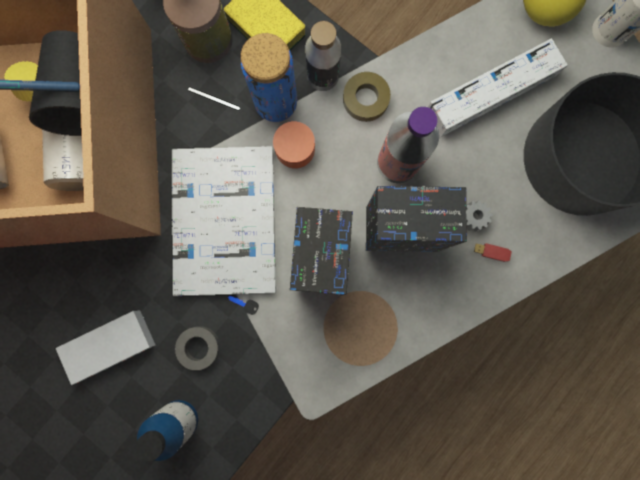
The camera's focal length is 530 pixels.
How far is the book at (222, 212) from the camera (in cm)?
73.1
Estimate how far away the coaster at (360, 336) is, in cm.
71.6
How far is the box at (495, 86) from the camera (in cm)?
73.3
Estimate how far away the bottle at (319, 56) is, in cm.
67.0
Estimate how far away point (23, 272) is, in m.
0.736
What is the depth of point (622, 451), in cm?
132.4
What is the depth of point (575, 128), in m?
0.750
